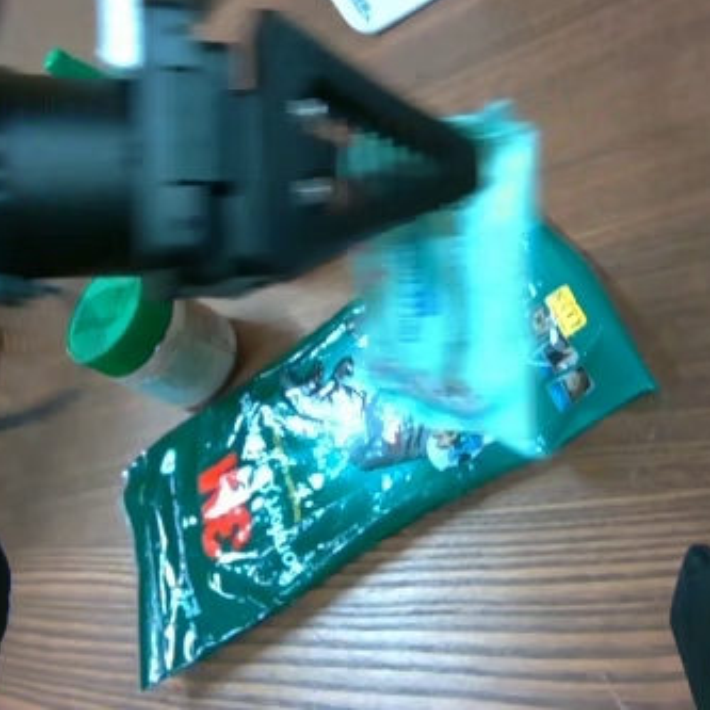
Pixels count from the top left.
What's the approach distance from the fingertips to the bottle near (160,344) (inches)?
10.8 in
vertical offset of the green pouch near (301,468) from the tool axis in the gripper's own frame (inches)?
Down by 5.5 in
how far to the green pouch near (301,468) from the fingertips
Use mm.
260 mm
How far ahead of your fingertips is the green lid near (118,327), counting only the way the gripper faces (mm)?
269 mm
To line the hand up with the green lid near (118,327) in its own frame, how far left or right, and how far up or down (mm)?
Left by 123 mm, down by 86 mm
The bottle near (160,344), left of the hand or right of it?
Left
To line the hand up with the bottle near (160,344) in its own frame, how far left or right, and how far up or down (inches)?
Left by 4.0 in, down by 3.9 in
